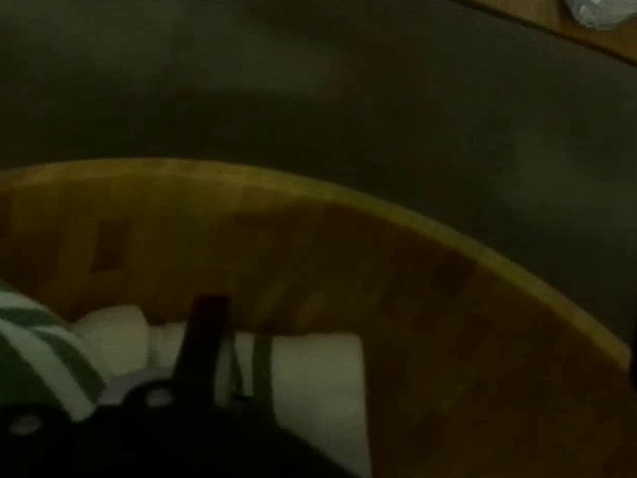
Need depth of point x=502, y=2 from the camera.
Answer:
128.6 centimeters or so.
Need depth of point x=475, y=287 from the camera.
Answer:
21.8 centimeters or so.
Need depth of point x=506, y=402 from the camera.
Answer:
22.8 centimeters or so.
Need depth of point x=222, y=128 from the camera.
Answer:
39.6 centimeters or so.
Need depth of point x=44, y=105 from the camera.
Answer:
36.8 centimeters or so.
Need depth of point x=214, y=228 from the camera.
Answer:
22.3 centimeters or so.
